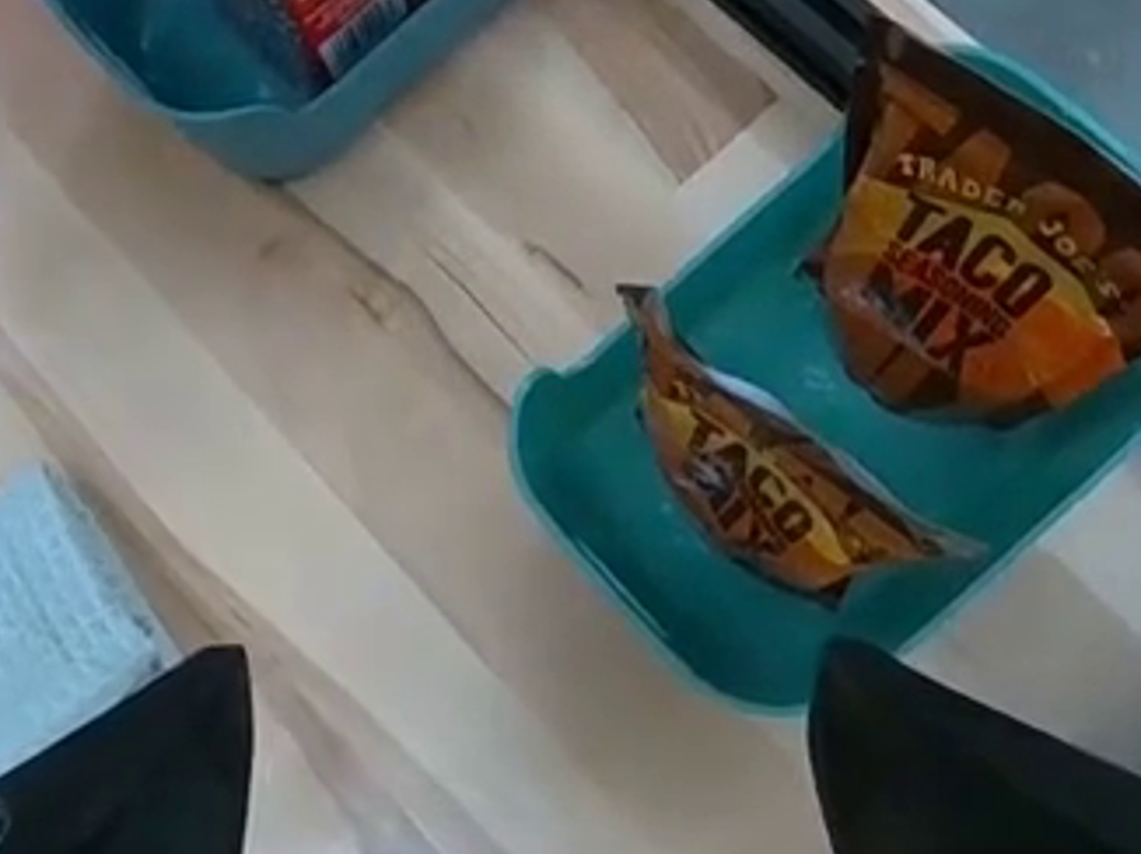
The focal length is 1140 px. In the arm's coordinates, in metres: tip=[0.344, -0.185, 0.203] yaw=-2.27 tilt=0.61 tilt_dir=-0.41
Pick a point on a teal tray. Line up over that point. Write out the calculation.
Teal tray: pixel (649, 554)
Where the gripper would land: (636, 746)
Offset right in the image ≈ 0.005 m
Offset up in the image ≈ 0.053 m
Image right, in the arm's axes = (cos(yaw), sin(yaw)) = (cos(-2.27), sin(-2.27)) = (-0.644, -0.765)
Image up, in the arm's axes = (-sin(yaw), cos(yaw)) = (0.765, -0.644)
Move = offset right * image right + offset up * image up = 0.005 * (-0.644, -0.765) + 0.053 * (0.765, -0.644) = (0.037, -0.038) m
Goal = tip + move = (0.344, -0.185) + (0.037, -0.038) = (0.381, -0.223) m
Distance to move = sqrt(0.037^2 + (-0.038)^2) = 0.053 m
Lined up to begin with (within 0.02 m)? 0.053 >= 0.02, so no
